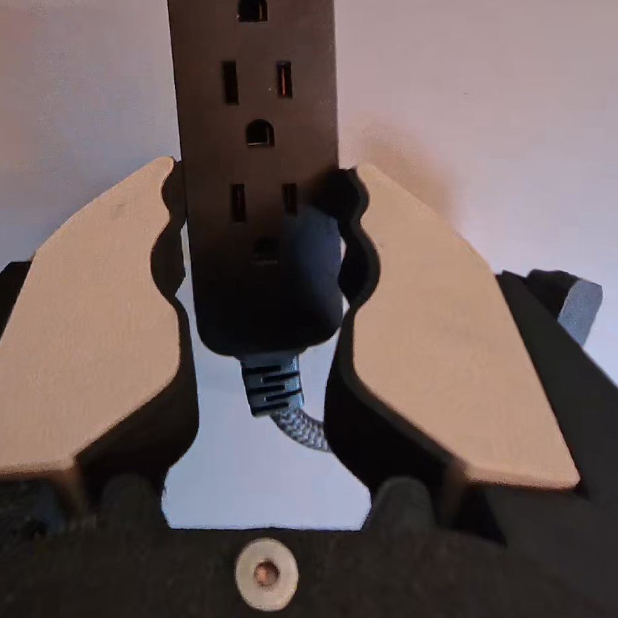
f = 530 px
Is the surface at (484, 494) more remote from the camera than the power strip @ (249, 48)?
no
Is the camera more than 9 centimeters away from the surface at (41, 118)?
yes
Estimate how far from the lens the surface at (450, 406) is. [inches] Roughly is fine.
It's about 3 inches away.
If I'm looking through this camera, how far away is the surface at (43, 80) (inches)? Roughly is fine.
About 8 inches.
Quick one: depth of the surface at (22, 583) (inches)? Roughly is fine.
It's 2 inches away.
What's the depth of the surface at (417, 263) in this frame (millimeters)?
96 millimeters, roughly.
